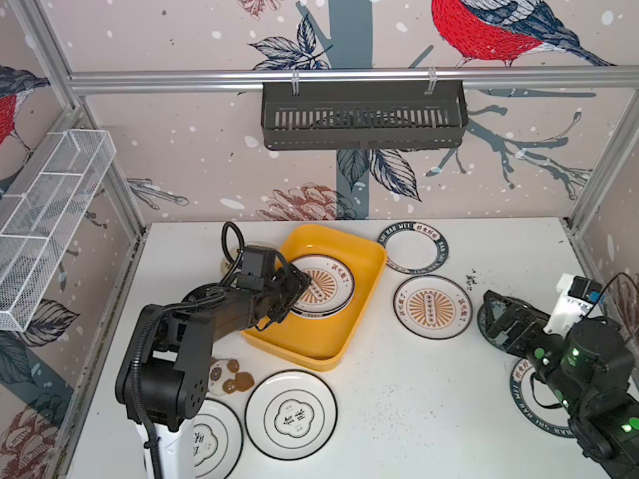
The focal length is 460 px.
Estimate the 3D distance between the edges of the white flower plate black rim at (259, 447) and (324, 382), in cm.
17.2
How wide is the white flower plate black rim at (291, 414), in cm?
18.1
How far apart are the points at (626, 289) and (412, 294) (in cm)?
49.4
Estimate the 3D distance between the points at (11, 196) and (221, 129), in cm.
44.5
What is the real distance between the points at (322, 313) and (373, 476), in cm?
34.7
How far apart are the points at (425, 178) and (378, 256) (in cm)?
25.3
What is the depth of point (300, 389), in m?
0.926
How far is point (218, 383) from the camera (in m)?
0.908
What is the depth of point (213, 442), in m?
0.863
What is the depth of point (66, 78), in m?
0.924
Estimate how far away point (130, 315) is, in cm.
105.9
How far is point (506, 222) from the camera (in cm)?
122.9
